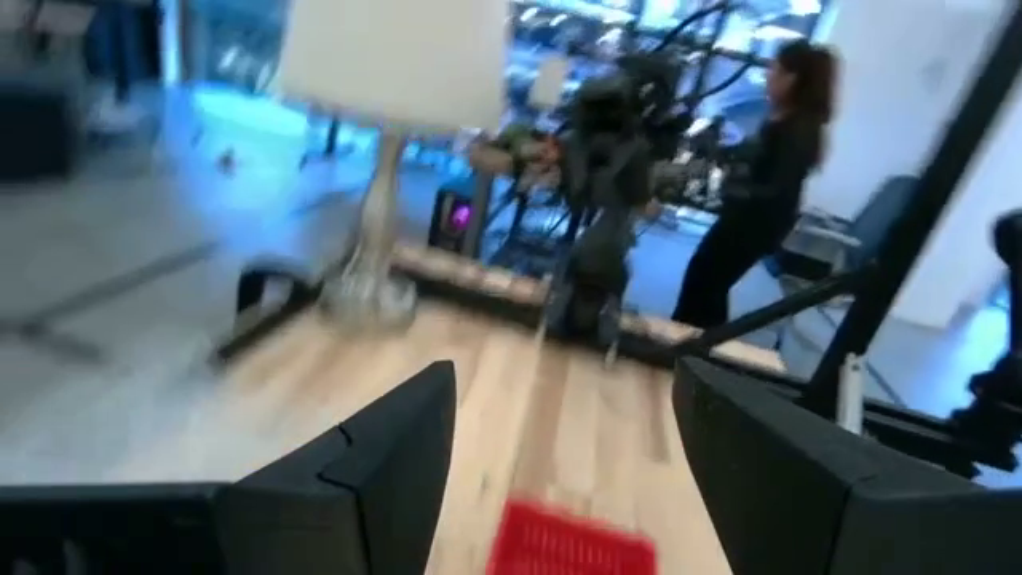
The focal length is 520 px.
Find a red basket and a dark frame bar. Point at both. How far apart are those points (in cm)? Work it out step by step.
Red basket: at (548, 543), depth ~ 37.2 cm
Dark frame bar: at (970, 126), depth ~ 58.2 cm
Offset in the image plane ~ 61.6 cm
Depth offset = 58.2 - 37.2 = 21.0 cm
Straight-line distance = sqrt(offset in the image plane**2 + depth offset**2) = sqrt(61.6**2 + 21.0**2) = 65.1 cm
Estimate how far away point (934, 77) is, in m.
3.44
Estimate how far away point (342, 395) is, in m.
0.55
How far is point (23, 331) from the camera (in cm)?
183.3
